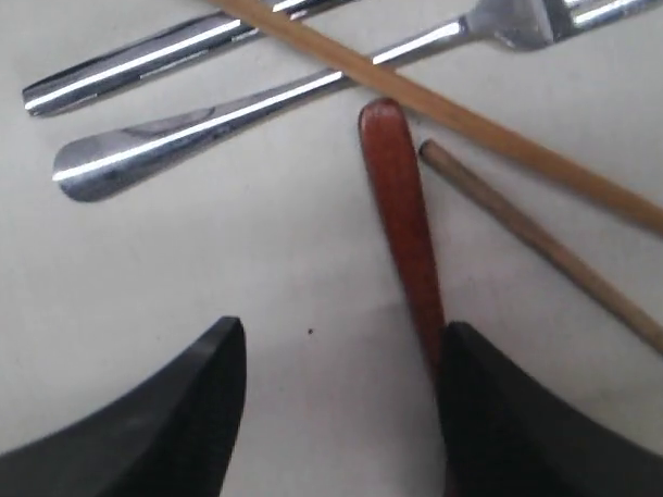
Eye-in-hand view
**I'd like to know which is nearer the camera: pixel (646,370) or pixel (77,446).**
pixel (77,446)

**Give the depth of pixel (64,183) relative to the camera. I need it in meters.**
0.172

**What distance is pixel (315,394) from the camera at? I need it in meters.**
0.181

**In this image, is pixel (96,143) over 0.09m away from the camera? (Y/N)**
Y

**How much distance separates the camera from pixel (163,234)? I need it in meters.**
0.174

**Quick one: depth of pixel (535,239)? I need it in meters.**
0.166

